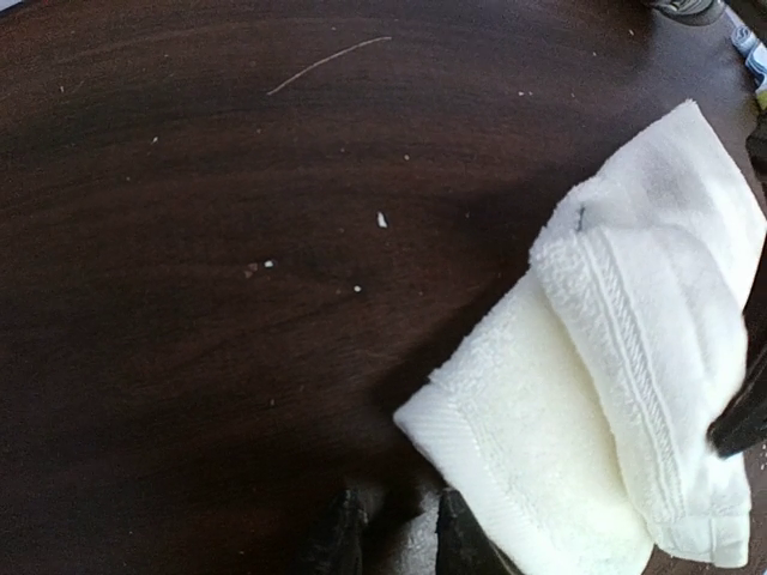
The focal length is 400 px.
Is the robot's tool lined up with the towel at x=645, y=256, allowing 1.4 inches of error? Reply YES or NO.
NO
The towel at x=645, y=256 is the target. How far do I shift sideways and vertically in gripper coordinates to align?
5.8 centimeters to the right and 6.2 centimeters up
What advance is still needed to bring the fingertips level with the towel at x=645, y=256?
1.7 centimeters
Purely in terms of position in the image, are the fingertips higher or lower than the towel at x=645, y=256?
lower
